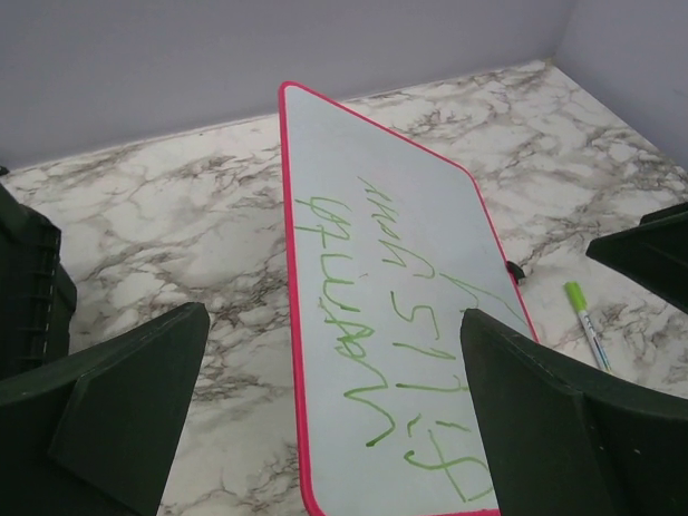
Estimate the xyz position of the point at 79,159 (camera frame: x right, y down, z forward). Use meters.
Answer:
(-0.374, -0.139, 0.617)

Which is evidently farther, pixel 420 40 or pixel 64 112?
pixel 420 40

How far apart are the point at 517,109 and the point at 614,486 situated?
81.3cm

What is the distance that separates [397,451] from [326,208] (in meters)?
0.204

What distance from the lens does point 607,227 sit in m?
0.612

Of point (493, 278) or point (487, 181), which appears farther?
point (487, 181)

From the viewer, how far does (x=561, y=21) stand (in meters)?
0.833

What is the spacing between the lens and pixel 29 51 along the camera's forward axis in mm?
510

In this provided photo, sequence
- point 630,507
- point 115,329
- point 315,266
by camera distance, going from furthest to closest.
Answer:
1. point 115,329
2. point 315,266
3. point 630,507

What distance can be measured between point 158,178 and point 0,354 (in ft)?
1.137

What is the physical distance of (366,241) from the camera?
1.284 feet

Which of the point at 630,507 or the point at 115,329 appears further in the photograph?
the point at 115,329

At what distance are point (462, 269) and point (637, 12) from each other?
0.619 metres

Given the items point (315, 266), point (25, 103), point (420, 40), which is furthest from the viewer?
point (420, 40)

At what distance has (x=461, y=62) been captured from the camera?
2.651 ft

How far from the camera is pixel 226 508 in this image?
1.235ft

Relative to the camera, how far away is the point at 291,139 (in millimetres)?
411

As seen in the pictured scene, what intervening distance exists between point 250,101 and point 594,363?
23.53 inches

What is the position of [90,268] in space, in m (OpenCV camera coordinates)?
(-0.298, 0.012, 0.512)

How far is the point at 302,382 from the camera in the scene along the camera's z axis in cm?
27.3

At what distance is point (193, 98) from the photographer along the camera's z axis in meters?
0.641

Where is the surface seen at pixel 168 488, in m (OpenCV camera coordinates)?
(-0.156, 0.205, 0.383)

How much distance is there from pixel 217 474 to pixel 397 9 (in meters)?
0.669
